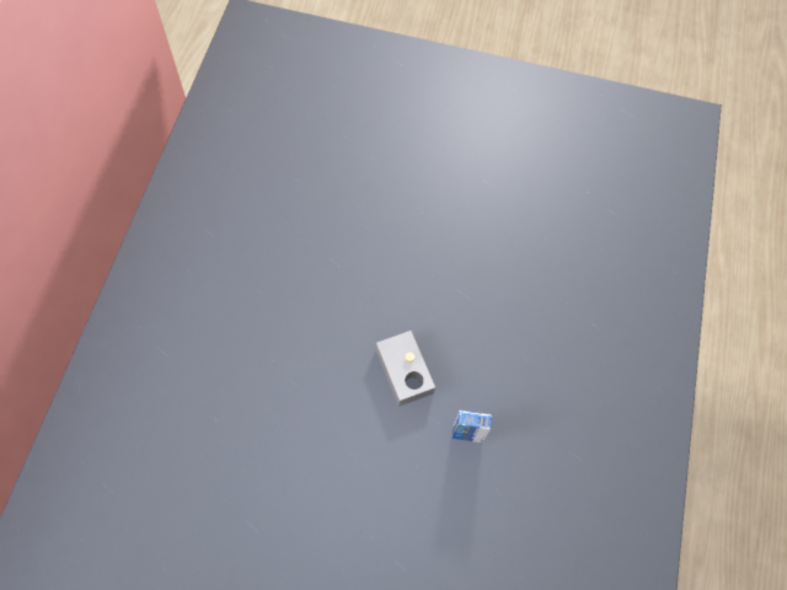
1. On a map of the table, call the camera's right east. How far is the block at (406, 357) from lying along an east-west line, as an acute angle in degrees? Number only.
69
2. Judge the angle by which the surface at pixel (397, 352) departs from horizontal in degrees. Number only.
0
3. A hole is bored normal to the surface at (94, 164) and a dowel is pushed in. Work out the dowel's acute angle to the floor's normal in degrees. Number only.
90
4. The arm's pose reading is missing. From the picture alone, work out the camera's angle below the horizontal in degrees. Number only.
66
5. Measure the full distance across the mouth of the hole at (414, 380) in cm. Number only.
2.2
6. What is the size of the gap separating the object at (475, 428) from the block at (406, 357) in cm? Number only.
4.3
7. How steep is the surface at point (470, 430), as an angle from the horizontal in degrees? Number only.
88
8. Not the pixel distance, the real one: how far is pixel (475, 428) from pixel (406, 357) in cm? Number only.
11.6
